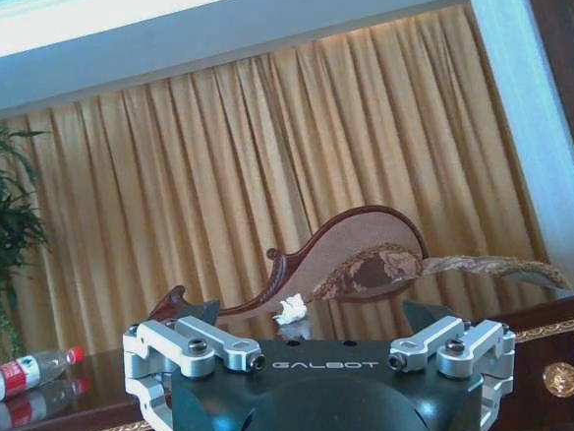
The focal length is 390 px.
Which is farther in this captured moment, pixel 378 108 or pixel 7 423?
pixel 378 108

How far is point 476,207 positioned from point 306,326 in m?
2.300

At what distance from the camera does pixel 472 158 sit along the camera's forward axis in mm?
2689

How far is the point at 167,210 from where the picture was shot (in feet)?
8.899

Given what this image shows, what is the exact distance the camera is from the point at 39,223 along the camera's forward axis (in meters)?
2.271

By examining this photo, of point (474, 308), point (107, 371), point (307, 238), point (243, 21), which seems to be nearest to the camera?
point (474, 308)

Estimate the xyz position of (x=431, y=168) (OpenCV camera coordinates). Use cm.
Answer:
(101.1, -32.6, 265.6)

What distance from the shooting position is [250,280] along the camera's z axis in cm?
265.3

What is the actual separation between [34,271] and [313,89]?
2.348 m

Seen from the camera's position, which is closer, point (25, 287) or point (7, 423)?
point (7, 423)

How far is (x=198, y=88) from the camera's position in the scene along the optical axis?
2.778m

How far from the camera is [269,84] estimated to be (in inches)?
108.91

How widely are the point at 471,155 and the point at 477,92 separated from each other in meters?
0.459

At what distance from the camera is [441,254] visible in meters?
2.602

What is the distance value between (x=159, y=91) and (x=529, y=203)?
271.7 centimetres

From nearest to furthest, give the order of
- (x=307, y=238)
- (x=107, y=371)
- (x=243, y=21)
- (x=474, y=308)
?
1. (x=474, y=308)
2. (x=107, y=371)
3. (x=243, y=21)
4. (x=307, y=238)

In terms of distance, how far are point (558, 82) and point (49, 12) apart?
2.520m

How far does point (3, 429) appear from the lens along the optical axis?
1.737 ft

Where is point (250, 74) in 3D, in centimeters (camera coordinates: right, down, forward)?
(-26.0, -100.4, 273.7)

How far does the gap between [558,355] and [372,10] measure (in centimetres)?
242.8

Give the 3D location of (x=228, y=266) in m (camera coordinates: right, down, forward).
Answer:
(-0.400, 0.348, 2.649)

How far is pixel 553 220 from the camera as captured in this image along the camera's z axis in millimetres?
2047
